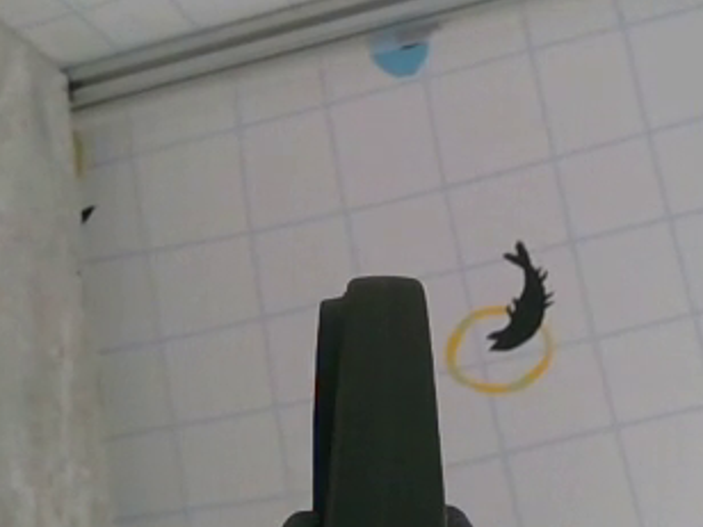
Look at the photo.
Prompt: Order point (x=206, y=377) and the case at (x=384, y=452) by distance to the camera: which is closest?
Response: The case at (x=384, y=452)

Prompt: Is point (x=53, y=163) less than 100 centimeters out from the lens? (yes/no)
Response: Yes

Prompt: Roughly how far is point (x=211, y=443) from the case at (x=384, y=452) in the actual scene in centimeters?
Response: 65.0 centimeters

